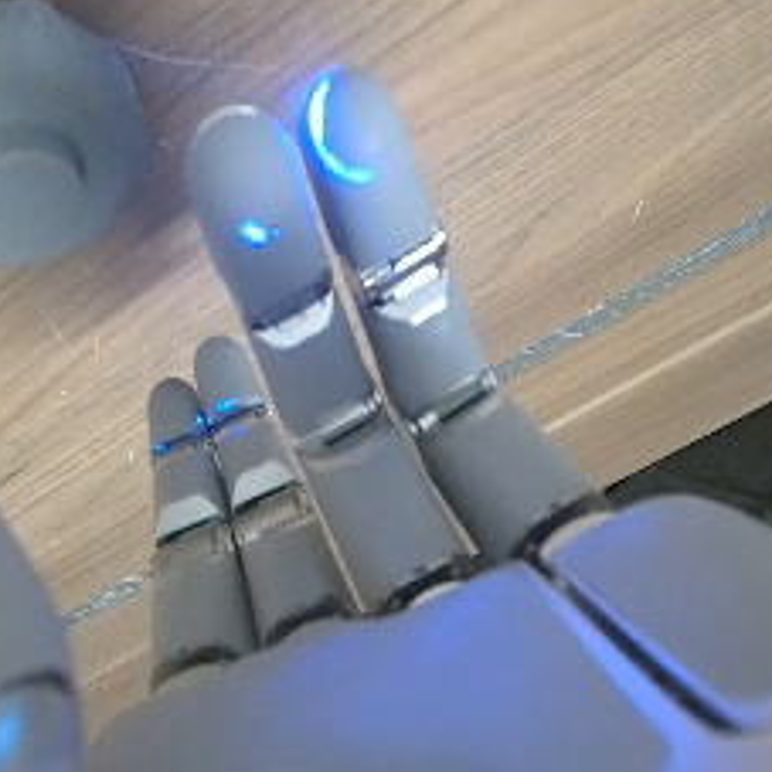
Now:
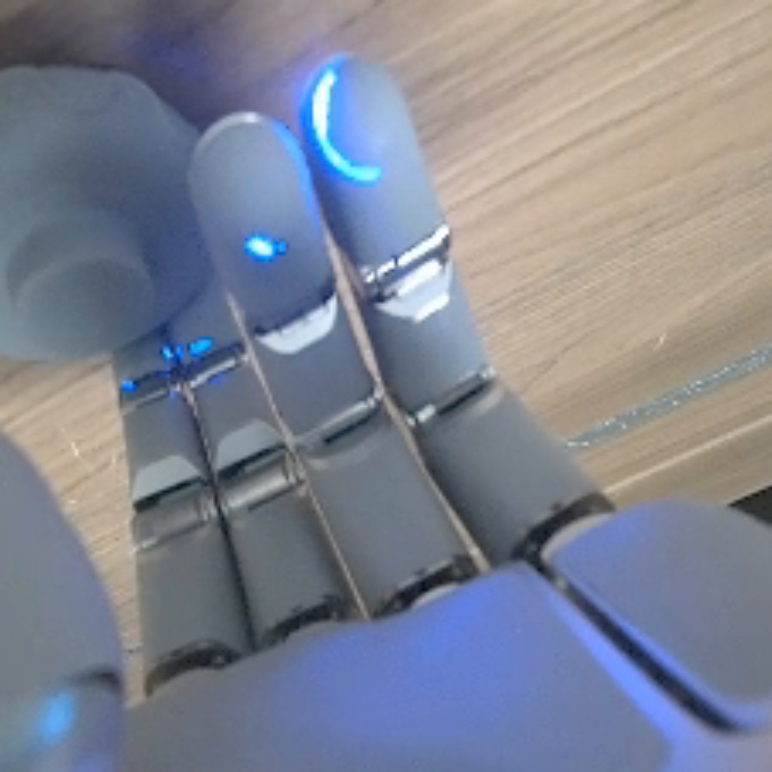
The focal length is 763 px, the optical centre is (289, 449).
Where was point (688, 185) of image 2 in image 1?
[633, 18]
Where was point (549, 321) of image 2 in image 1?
[514, 184]
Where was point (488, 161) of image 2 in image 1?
out of view
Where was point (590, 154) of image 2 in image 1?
out of view
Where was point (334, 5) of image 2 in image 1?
out of view
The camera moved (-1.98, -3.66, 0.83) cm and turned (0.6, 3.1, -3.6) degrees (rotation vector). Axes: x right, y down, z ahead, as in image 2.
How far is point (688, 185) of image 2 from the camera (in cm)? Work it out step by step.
In image 1: (633, 18)
Lens distortion: small, but non-square pixels can throw off triangulation
Estimated depth ≈ 21.8 cm
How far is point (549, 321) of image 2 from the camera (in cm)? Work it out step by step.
In image 1: (514, 184)
Lens distortion: small, but non-square pixels can throw off triangulation
Estimated depth ≈ 25.7 cm
